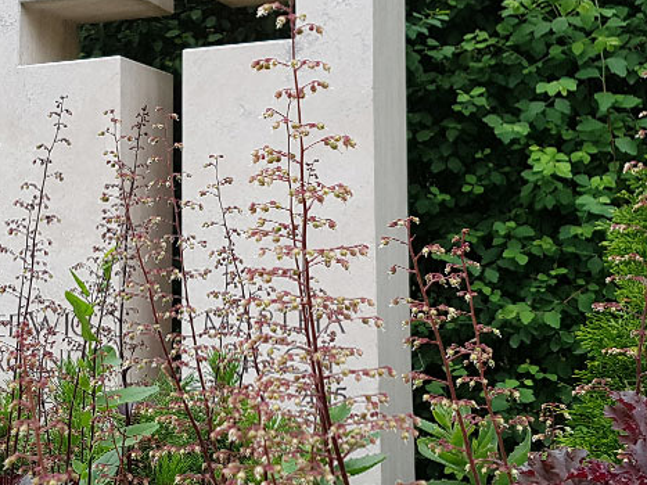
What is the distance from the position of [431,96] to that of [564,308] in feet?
2.74

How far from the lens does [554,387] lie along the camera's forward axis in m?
3.69

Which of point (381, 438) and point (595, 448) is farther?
point (381, 438)

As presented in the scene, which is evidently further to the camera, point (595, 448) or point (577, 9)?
point (577, 9)

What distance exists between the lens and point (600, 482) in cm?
162

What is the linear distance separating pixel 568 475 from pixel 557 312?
6.52ft

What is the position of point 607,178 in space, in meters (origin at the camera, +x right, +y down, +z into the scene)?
(0.88, -0.20, 3.50)

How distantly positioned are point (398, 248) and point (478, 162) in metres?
0.58

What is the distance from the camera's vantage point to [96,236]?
131 inches

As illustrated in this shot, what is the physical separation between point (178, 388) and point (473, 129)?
2222 millimetres

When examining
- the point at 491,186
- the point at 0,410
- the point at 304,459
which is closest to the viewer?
the point at 304,459

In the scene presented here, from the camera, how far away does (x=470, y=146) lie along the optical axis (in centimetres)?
380

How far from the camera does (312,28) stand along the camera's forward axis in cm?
152

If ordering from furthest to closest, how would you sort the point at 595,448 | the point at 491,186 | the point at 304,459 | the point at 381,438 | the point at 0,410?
the point at 491,186, the point at 381,438, the point at 595,448, the point at 0,410, the point at 304,459

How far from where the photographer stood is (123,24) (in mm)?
4078

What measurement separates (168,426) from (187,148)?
1.09 metres

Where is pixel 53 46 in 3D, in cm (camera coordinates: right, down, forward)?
(-94, -68, 370)

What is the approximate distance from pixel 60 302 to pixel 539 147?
1.63 meters

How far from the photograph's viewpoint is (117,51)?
4120 millimetres

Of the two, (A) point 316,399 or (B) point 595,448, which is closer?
(A) point 316,399

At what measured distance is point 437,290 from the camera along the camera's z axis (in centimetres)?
385

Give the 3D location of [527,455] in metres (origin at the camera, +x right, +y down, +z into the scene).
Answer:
(0.33, 0.35, 1.89)

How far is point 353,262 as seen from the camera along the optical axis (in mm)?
3059
